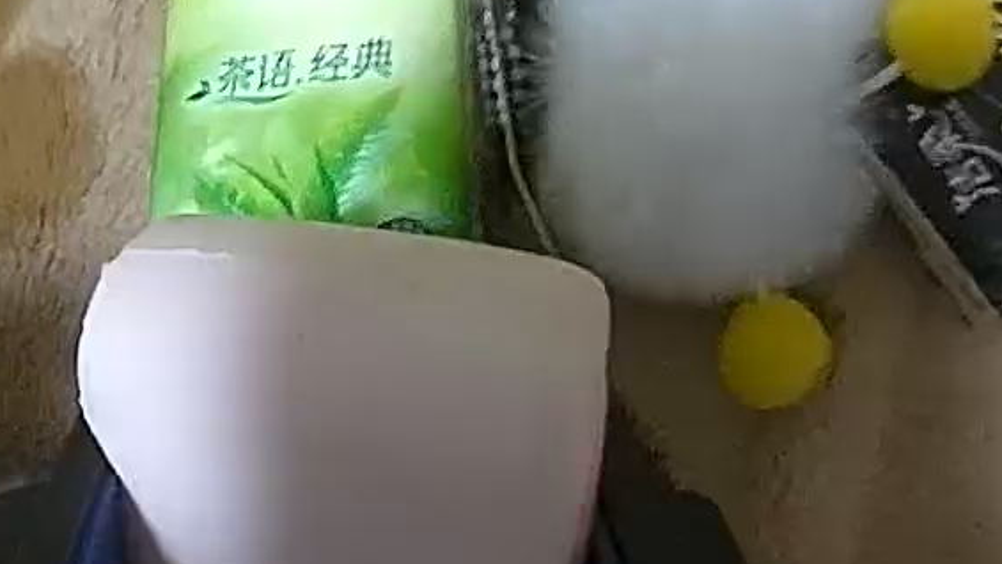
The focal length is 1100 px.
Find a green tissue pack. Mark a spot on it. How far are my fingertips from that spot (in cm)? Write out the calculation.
Where the fingertips would meet: pixel (356, 422), depth ≈ 12.9 cm
Green tissue pack: pixel (316, 80), depth ≈ 16.8 cm
Ahead = object depth - fingertip depth = 16.8 - 12.9 = 3.9 cm
Right of the fingertips ≈ -0.6 cm
Down from the fingertips ≈ -4.3 cm
Straight-line distance = sqrt(ahead^2 + right^2 + down^2) = sqrt(3.9^2 + (-0.6)^2 + (-4.3)^2) = 5.8 cm
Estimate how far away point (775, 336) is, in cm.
14.6
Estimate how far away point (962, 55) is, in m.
0.130
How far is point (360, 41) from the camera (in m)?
0.168
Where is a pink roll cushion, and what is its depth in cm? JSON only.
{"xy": [352, 541], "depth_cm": 8.9}
